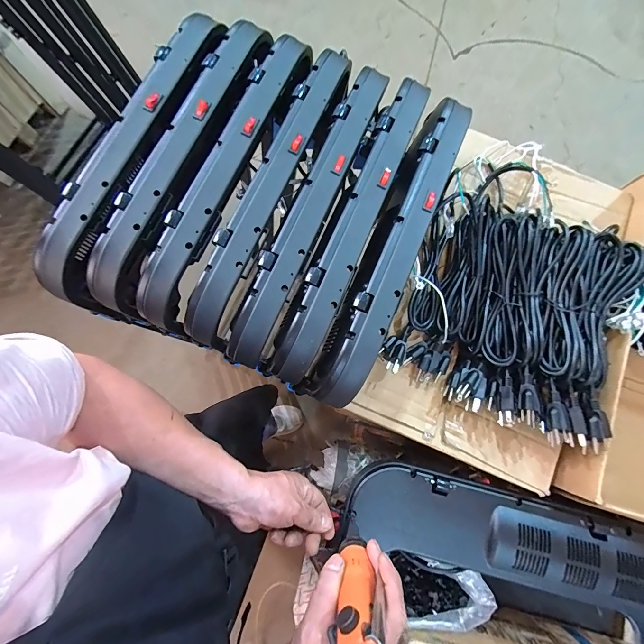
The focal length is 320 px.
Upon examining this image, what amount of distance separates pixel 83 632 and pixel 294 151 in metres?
0.484

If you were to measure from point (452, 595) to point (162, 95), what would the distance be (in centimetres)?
87.4

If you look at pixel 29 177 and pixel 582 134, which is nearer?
pixel 29 177

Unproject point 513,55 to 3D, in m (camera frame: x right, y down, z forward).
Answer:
(1.003, -1.395, 1.688)

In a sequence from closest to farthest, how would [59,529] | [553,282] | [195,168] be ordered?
[59,529], [195,168], [553,282]

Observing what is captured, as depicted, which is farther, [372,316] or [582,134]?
[582,134]

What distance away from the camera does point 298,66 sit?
0.458 metres

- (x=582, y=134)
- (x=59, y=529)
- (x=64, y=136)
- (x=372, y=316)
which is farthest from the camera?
(x=582, y=134)

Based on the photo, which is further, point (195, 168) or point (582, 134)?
point (582, 134)

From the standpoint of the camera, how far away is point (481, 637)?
0.524 meters

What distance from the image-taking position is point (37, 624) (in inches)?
7.21

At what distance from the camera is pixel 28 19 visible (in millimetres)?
1263

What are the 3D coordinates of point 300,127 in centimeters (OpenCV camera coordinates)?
(-2.9, -26.2, 43.5)

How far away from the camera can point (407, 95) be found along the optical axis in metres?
0.435

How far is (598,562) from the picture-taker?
17.76 inches

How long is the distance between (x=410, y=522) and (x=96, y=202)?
61.4cm

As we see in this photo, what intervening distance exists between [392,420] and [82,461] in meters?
0.380

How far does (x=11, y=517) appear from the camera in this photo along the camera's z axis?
0.189 m

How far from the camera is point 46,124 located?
5.192 ft

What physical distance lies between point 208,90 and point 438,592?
83.6 centimetres

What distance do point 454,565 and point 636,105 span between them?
2403mm

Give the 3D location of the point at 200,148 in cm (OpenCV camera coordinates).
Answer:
(-16.0, -22.9, 42.6)

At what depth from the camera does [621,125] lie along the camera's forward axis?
5.698ft
